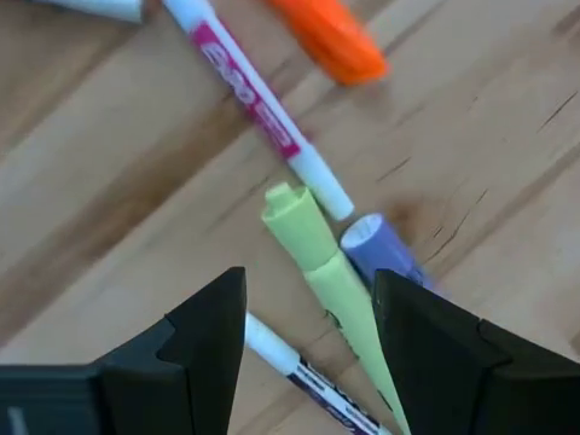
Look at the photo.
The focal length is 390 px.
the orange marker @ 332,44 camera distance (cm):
13
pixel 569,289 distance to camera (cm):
17
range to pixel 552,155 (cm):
15
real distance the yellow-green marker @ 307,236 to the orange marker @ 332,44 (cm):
6
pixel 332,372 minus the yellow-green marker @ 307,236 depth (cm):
3
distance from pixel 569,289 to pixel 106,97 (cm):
20
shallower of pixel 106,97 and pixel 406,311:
pixel 406,311
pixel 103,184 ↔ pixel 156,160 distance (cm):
2
